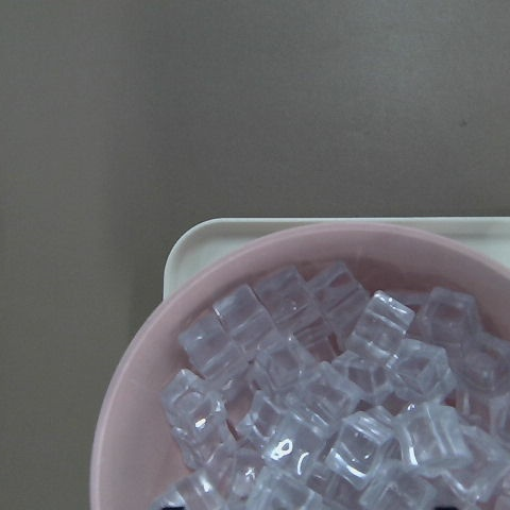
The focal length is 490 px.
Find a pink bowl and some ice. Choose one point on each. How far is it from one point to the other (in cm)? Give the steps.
Pink bowl: at (134, 459), depth ≈ 21.2 cm
Ice: at (423, 376), depth ≈ 21.6 cm
Offset across the image ≈ 13.1 cm
Depth offset = 21.6 - 21.2 = 0.4 cm
Straight-line distance = sqrt(offset across the image^2 + depth offset^2) = sqrt(13.1^2 + 0.4^2) = 13.1 cm
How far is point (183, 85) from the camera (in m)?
0.30
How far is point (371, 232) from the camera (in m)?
0.19
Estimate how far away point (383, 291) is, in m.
0.23
